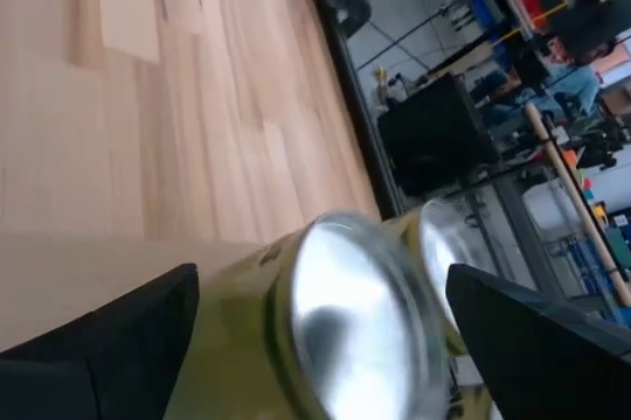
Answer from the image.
**Question:** What's the straight-line gap from fingertip to the can at (317, 344), in metres? Format: JSON
**Answer:** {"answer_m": 0.022}

